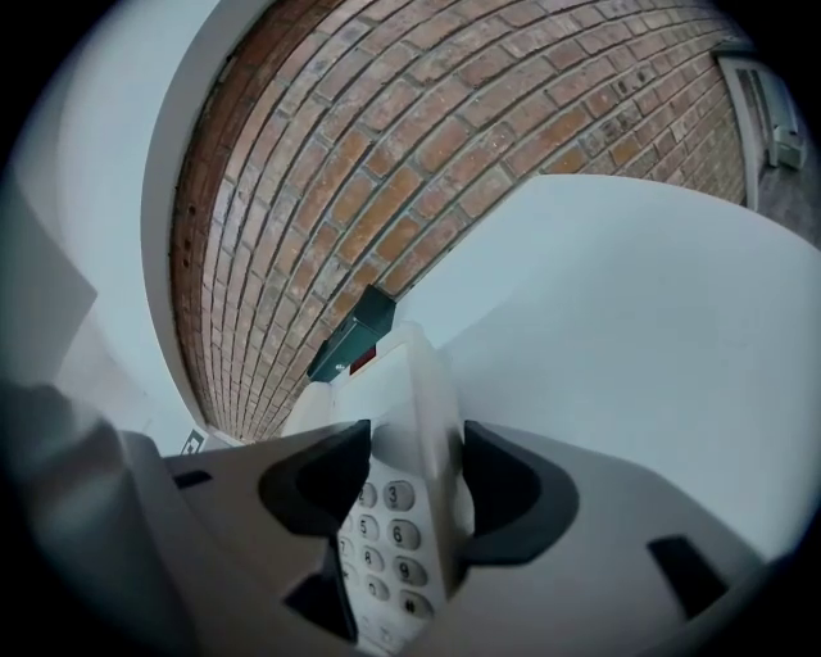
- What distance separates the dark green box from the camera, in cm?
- roughly 36.3 cm
